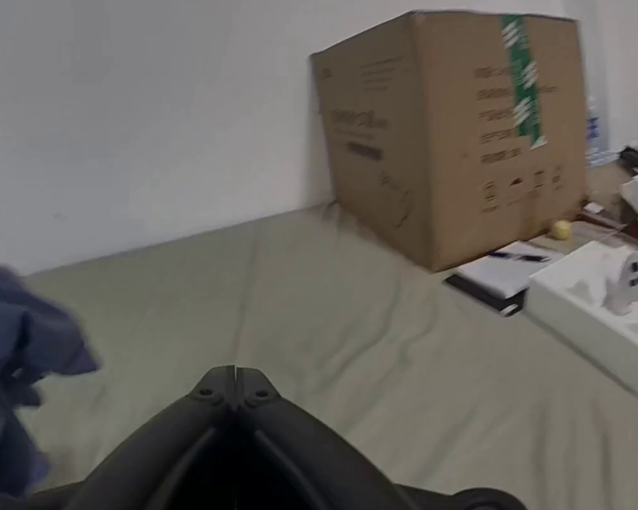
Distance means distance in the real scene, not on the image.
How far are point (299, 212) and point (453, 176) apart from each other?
2.019 feet

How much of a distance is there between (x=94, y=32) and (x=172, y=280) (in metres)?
0.801

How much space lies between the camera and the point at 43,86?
80.4cm

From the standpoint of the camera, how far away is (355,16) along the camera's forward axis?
1056 mm

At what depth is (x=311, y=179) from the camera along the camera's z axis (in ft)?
3.993

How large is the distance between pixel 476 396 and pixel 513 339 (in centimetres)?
13.3

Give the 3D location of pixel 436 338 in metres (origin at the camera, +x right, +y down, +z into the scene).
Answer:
(0.185, 0.129, 0.548)

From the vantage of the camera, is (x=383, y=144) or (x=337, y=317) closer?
(x=337, y=317)

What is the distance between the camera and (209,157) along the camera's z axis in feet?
3.531

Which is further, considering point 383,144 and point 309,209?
point 309,209

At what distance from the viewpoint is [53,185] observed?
0.927m

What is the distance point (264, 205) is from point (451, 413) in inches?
36.43

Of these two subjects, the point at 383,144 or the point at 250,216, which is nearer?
the point at 383,144

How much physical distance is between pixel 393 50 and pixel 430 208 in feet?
1.014

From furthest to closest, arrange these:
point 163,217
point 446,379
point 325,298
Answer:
1. point 163,217
2. point 325,298
3. point 446,379

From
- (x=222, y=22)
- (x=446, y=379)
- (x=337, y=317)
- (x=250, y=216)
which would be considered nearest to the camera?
(x=446, y=379)

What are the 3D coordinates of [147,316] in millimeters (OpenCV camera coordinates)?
(-347, 135, 688)

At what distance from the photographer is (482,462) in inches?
13.54

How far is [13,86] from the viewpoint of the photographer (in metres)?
0.762

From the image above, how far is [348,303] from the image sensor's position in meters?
0.665

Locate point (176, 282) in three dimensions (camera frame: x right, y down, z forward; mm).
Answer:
(-339, 70, 823)

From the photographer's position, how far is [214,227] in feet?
3.817

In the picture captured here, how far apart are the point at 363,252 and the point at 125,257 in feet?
2.338
